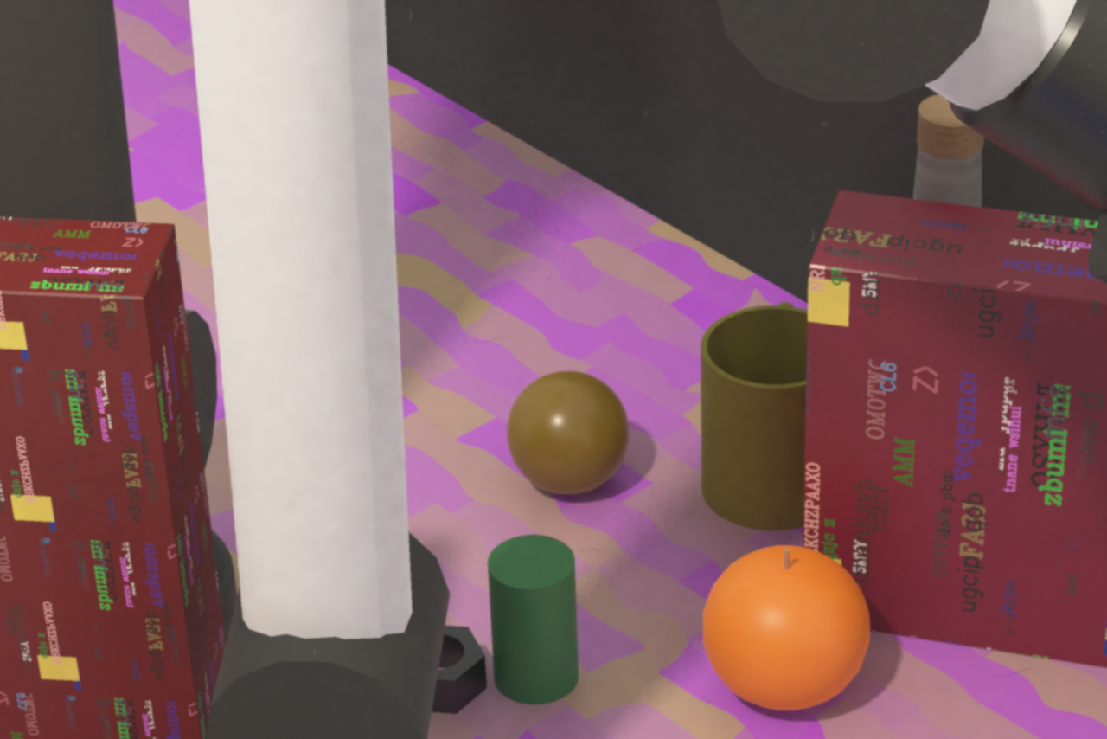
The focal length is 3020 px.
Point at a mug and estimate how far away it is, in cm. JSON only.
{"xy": [755, 416], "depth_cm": 145.2}
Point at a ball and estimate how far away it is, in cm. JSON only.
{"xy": [567, 432], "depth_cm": 147.9}
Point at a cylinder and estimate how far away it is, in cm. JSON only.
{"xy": [534, 619], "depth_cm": 136.0}
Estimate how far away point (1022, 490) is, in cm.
135.4
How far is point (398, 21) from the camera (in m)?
1.966
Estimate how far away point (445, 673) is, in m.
1.378
